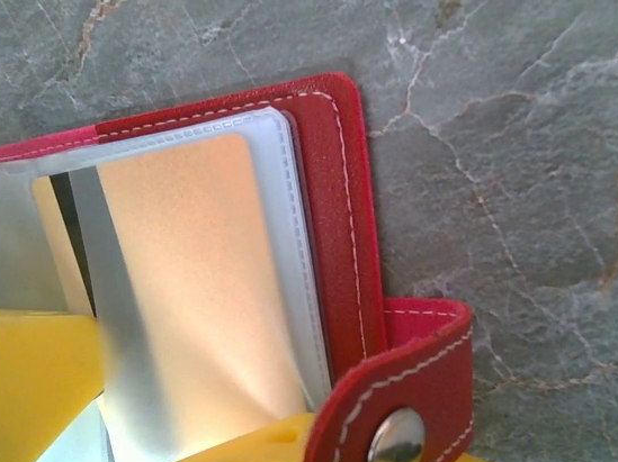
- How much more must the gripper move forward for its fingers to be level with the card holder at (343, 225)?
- 0.6 centimeters or so.
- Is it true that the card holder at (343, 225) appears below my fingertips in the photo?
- No.
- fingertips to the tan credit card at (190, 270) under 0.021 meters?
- No
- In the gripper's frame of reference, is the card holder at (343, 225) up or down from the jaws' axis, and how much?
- It's 4.4 centimeters up.
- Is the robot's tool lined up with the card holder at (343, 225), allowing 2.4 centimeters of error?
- No
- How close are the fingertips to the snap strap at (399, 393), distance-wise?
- 4.7 centimeters away.
